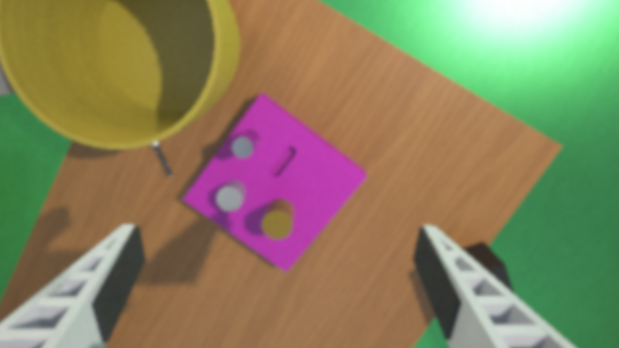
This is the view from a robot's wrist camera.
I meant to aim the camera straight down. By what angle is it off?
17°
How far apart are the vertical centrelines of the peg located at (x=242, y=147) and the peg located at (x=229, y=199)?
35 millimetres
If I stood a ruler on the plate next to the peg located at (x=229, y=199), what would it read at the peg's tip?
13 millimetres
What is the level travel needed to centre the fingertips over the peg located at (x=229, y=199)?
49 millimetres
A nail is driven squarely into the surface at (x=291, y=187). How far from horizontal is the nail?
89°
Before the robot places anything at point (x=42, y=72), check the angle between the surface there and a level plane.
89°
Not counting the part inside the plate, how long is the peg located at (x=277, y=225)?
20 millimetres
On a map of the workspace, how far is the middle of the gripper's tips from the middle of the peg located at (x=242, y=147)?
29 millimetres
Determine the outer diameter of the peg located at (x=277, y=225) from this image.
18 millimetres
